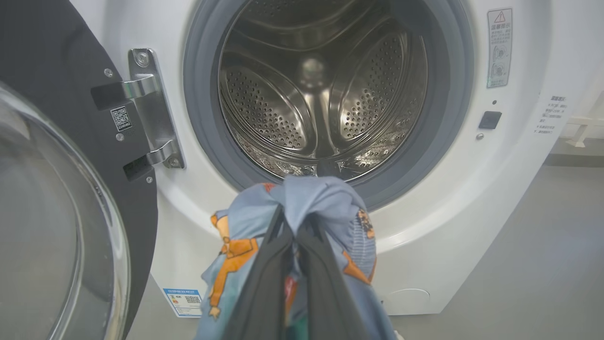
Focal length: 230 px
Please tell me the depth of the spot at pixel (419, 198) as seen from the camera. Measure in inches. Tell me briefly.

Somewhere near 13.4 inches.

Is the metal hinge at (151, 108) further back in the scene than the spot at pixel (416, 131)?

Nope.

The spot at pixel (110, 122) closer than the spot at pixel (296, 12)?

Yep.

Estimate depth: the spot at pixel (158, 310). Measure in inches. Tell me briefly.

Looks like 19.7 inches.

